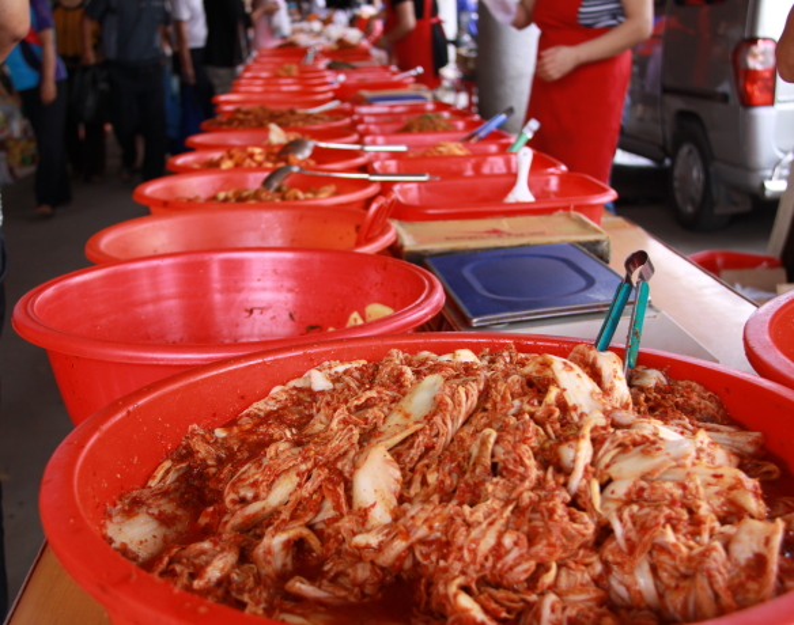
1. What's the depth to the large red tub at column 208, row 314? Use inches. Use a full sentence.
The distance from the camera to the large red tub at column 208, row 314 is 55.9 inches.
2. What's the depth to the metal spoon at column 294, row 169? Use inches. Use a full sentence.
The distance from the camera to the metal spoon at column 294, row 169 is 72.9 inches.
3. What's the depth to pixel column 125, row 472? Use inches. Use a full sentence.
The distance from the camera to pixel column 125, row 472 is 41.8 inches.
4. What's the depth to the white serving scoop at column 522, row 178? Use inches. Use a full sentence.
The distance from the camera to the white serving scoop at column 522, row 178 is 76.2 inches.
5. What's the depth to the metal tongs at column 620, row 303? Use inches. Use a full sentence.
The distance from the camera to the metal tongs at column 620, row 303 is 44.3 inches.
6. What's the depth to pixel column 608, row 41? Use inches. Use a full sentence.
The distance from the camera to pixel column 608, row 41 is 90.9 inches.
